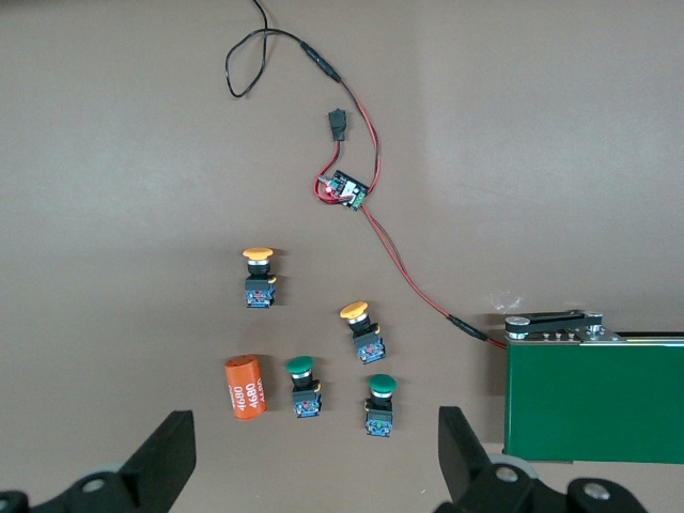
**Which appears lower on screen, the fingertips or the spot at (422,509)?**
The spot at (422,509)

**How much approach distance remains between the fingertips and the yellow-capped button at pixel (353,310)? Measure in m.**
About 0.382 metres

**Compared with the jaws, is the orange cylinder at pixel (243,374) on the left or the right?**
Left

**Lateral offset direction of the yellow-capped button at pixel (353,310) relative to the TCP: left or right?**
Right

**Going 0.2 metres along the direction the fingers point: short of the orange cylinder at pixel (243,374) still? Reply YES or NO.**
YES

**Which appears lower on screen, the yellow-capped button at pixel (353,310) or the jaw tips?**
The jaw tips

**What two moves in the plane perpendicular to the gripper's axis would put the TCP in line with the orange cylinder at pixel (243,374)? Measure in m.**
Left 0.129 metres, down 0.126 metres

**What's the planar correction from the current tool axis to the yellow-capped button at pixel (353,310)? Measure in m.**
Right 0.020 metres, down 0.036 metres

